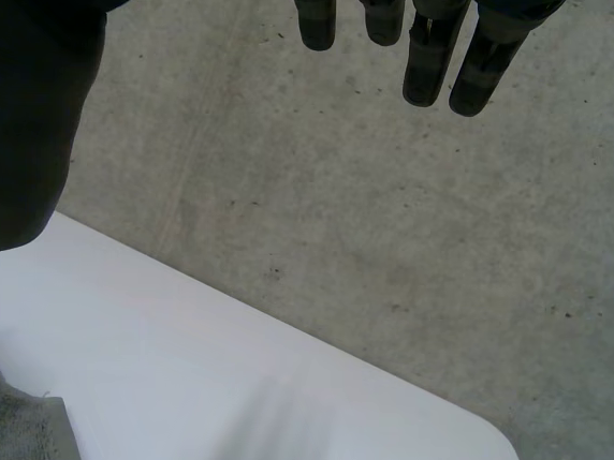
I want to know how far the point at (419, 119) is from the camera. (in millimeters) 635 mm
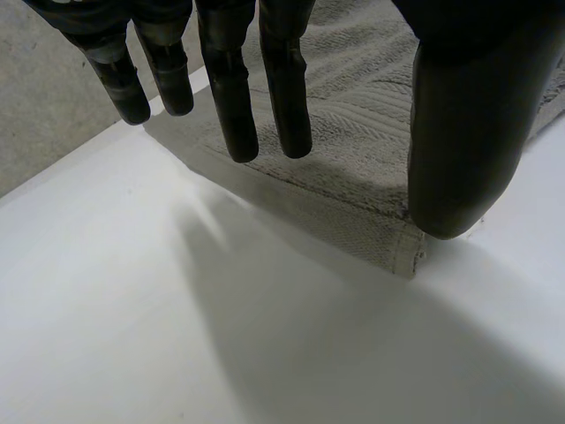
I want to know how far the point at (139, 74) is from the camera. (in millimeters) 603 mm
